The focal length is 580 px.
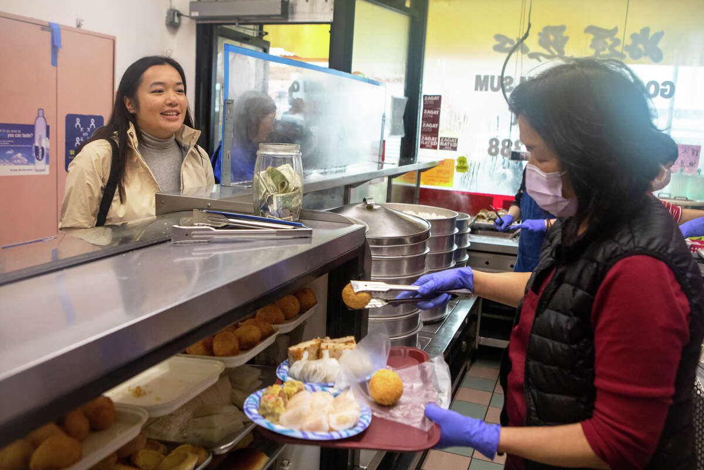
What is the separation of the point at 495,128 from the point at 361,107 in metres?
2.33

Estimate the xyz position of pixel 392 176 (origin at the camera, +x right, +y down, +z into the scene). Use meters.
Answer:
(0.27, -0.39, 3.91)

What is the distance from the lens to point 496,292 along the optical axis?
5.80ft

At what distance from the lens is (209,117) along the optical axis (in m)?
5.22

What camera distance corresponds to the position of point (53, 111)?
3867 mm

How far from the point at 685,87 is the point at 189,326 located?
507cm

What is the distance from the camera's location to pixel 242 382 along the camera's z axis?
148 centimetres

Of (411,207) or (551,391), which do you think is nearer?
(551,391)

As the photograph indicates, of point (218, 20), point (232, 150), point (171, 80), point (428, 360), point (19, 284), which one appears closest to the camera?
point (19, 284)

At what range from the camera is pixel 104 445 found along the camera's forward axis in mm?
955

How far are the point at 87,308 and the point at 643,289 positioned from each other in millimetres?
937

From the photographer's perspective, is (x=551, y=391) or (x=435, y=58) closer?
(x=551, y=391)

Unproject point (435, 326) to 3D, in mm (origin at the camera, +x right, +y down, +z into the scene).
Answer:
(444, 488, 3115)

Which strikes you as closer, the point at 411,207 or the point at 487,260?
the point at 411,207

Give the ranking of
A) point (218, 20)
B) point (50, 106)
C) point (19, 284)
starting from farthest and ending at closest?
point (218, 20)
point (50, 106)
point (19, 284)

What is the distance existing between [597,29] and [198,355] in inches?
189

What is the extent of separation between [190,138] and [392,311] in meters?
1.35

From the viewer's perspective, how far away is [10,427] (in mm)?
634

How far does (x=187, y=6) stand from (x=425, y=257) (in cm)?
364

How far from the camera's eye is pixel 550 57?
507 centimetres

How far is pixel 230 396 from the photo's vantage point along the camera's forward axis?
55.2 inches

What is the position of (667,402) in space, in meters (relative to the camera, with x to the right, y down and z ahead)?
(0.58, 0.30, 1.06)

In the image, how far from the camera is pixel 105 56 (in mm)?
4227
